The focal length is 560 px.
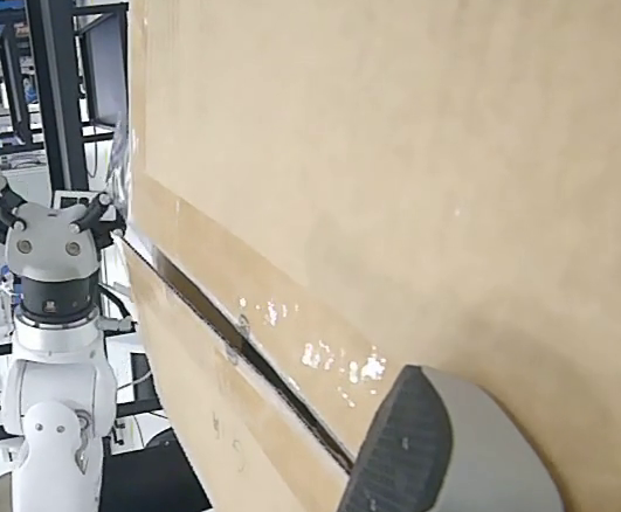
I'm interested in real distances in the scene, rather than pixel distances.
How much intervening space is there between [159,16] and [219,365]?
0.139m

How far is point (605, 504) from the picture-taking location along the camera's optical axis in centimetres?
8.2

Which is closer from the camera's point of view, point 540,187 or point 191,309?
point 540,187

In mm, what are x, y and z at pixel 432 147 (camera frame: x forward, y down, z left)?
(104, -17, -19)

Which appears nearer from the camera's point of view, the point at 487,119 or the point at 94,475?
the point at 487,119

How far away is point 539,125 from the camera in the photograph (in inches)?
3.42

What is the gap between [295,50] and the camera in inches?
5.52

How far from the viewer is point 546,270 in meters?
0.087

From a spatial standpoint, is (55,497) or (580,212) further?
(55,497)

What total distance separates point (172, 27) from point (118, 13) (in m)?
1.350

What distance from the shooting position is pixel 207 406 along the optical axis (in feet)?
0.761

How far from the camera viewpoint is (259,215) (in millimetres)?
164

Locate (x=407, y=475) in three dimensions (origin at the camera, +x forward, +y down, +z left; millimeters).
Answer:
(86, 32, -14)

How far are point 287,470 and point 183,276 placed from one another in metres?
0.097

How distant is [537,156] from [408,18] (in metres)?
0.035

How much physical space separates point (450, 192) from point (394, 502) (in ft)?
0.161

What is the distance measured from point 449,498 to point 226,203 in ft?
0.400

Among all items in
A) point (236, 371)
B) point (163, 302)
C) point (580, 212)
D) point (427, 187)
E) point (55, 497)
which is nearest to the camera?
point (580, 212)

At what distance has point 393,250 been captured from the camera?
114mm

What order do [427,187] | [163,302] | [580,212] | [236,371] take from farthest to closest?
[163,302] → [236,371] → [427,187] → [580,212]

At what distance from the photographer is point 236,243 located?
0.179m

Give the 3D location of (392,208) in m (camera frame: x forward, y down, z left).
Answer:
(0.114, -0.008, -0.014)

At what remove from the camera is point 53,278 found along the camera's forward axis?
0.416 metres
